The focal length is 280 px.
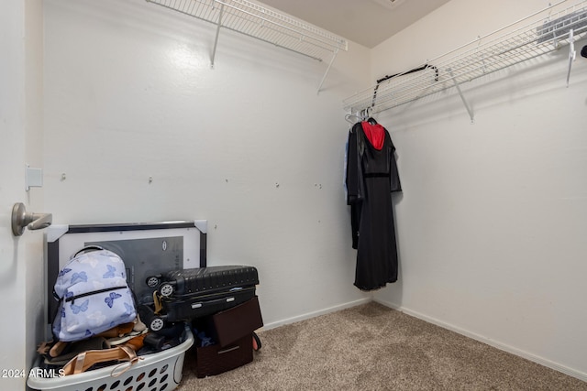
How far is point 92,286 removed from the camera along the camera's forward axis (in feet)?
3.86

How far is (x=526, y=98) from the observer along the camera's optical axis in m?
1.65

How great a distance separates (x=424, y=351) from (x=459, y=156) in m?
1.32

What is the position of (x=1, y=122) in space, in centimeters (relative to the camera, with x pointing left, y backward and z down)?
(53, -50, -13)

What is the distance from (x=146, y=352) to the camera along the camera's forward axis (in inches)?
50.4

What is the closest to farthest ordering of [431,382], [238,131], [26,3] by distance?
1. [26,3]
2. [431,382]
3. [238,131]

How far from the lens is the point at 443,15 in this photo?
2066mm

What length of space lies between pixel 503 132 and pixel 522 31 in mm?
590

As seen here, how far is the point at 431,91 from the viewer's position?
2.13 m

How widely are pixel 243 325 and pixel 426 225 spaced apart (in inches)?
60.6

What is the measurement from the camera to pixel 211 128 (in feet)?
6.01

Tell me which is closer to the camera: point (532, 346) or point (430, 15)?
point (532, 346)

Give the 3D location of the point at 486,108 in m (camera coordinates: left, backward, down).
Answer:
(-1.27, -1.82, -0.57)

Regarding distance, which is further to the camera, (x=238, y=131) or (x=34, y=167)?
(x=238, y=131)

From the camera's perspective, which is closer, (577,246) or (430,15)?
(577,246)

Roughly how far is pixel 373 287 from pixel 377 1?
2104 mm

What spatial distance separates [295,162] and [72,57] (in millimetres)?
1462

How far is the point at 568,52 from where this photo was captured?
1503 millimetres

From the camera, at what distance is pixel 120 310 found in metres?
1.19

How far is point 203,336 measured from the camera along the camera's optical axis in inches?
60.6

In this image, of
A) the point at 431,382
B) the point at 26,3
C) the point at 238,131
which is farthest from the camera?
the point at 238,131

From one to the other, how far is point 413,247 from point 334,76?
159 centimetres

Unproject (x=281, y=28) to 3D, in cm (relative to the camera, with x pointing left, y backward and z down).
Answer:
(9, -198, -119)
